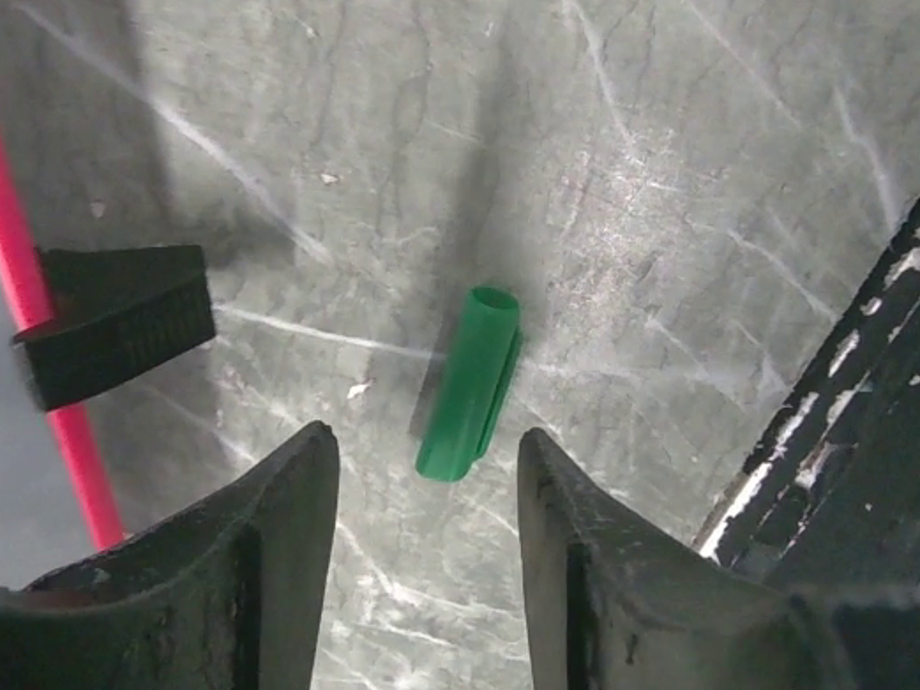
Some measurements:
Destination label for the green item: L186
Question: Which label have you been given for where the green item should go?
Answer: The green item should go to L186.

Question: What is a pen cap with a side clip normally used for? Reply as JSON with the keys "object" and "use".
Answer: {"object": "pen cap", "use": "covering the tip of a pen or marker so it doesn't dry out"}

Question: The green cap near (472, 382): how long, in centimetres? Leave out the unit.
Answer: 4.3

Question: The green cap near (472, 382): how wide, in centimetres? Leave out the unit.
Answer: 1.4

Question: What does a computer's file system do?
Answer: It organizes how files are stored, named and found on a storage device.

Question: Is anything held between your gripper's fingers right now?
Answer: No, nothing

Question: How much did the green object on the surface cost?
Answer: Can't tell from a photo

